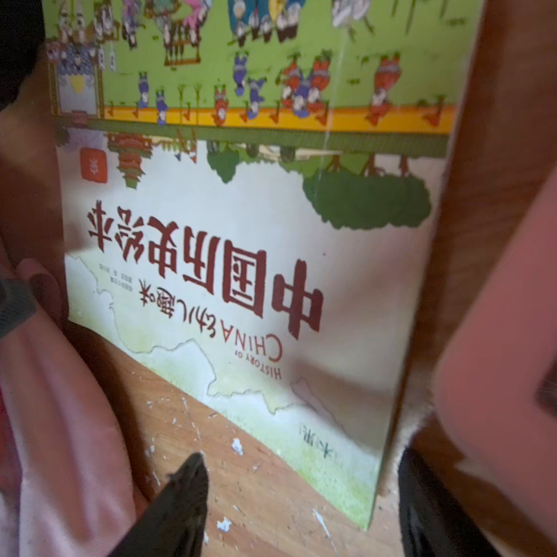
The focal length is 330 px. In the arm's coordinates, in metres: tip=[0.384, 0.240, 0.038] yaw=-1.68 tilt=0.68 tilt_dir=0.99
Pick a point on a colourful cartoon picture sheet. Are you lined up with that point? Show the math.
Colourful cartoon picture sheet: at (254, 126)
Where the gripper would land if it went straight down: (324, 442)
Offset right in the image ≈ -0.025 m
Offset up in the image ≈ 0.093 m
Image right, in the arm's axes = (cos(yaw), sin(yaw)) = (cos(-1.68), sin(-1.68)) = (-0.109, -0.994)
Image up, in the arm's axes = (-sin(yaw), cos(yaw)) = (0.994, -0.109)
Move = offset right × image right + offset up × image up = -0.025 × (-0.109, -0.994) + 0.093 × (0.994, -0.109) = (0.095, 0.015) m
Target = tip + move = (0.384, 0.240) + (0.095, 0.015) = (0.479, 0.255) m
Distance to move = √(0.095² + 0.015²) = 0.096 m
Lined up (within 0.02 m)? 0.096 ≥ 0.02, so no
